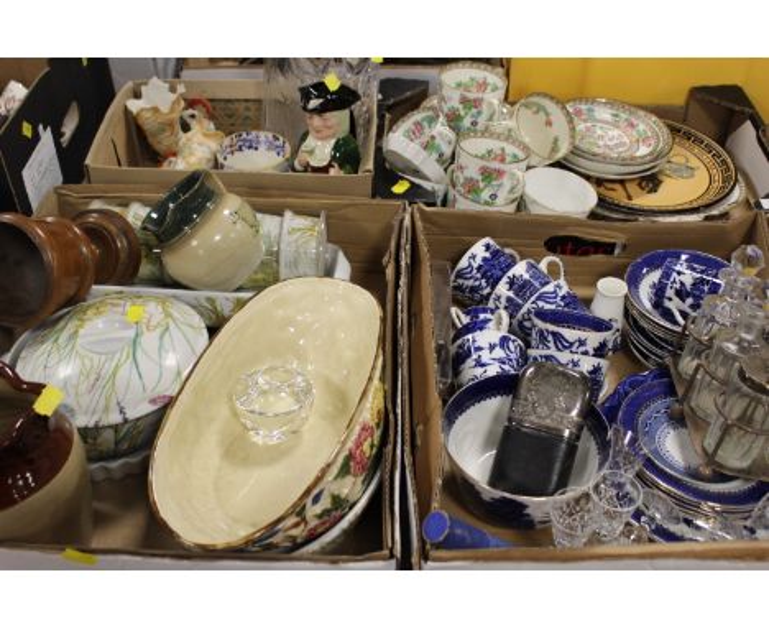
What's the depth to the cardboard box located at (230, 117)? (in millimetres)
1782 mm or so.
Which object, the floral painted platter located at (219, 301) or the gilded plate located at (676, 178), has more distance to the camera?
The farther one is the gilded plate.
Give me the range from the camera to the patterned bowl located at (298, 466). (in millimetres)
Looks like 1297 mm.
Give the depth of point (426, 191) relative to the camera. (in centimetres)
160.2 cm or so.
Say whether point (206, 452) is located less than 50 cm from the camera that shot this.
no
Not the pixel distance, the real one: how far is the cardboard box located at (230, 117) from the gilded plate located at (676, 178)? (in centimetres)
Around 66.8 cm.
